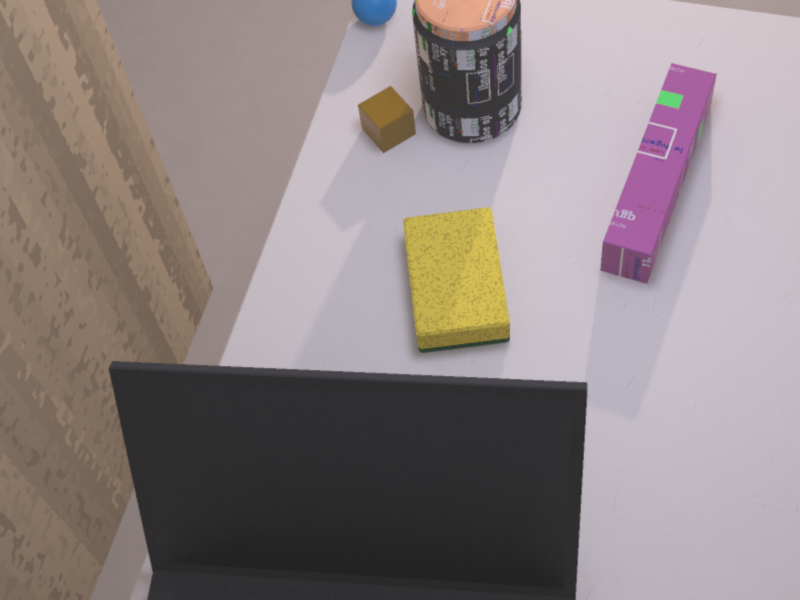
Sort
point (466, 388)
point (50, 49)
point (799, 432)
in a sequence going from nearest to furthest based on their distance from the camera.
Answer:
1. point (466, 388)
2. point (799, 432)
3. point (50, 49)

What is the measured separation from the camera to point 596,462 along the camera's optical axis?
3.125 ft

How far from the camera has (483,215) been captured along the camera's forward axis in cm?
103.8

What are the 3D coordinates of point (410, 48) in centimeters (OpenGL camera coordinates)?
(1.0, 23.2, -117.7)

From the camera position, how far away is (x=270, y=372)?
809 mm

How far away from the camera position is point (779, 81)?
112.0 cm

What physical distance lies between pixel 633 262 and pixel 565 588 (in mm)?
270

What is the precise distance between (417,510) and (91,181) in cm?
79.1

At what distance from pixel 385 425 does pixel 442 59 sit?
344mm

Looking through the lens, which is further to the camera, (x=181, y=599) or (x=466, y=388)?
(x=181, y=599)

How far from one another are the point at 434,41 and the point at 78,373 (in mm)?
749

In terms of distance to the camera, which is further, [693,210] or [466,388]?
[693,210]

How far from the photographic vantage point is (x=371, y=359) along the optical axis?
1.014 m

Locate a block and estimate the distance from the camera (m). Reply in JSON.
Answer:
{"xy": [387, 119], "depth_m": 1.092}

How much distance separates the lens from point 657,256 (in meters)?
1.039

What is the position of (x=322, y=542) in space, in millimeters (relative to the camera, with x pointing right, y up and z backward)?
(-54, -169, -888)

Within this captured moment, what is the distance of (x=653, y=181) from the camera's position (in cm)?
102.5

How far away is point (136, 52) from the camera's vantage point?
7.285 feet
